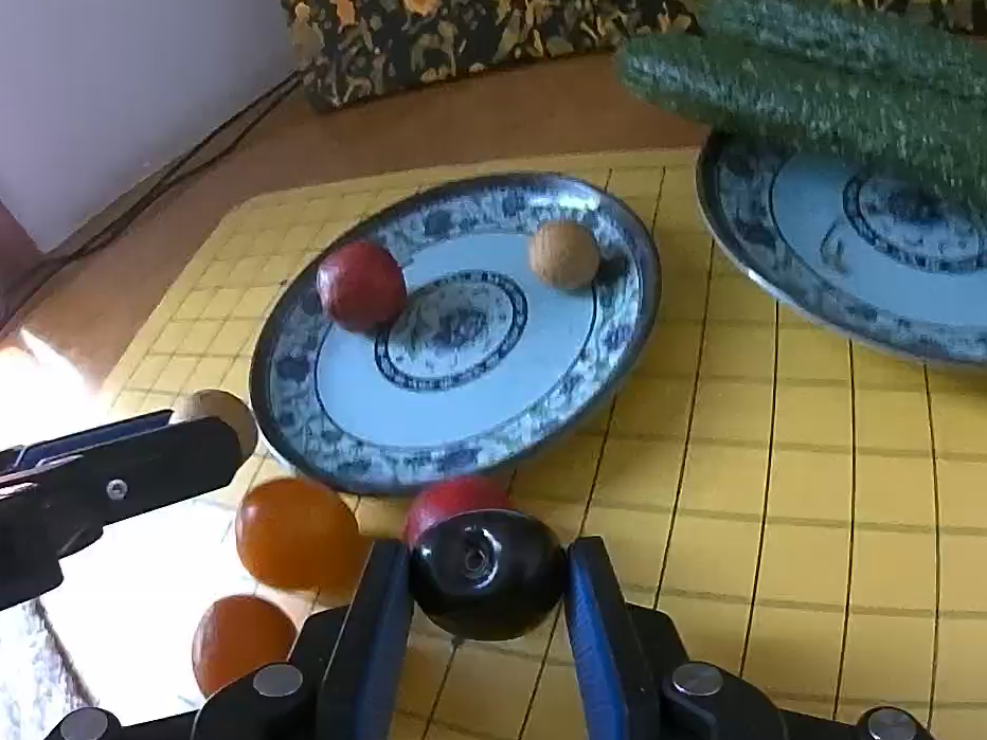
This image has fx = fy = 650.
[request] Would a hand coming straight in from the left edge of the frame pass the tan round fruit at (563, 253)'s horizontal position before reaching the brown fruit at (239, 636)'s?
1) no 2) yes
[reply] 1) no
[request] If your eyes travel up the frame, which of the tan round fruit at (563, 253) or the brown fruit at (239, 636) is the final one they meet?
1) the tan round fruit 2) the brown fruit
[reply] 1) the tan round fruit
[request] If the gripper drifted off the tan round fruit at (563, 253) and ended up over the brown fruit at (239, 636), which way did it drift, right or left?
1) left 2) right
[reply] 1) left
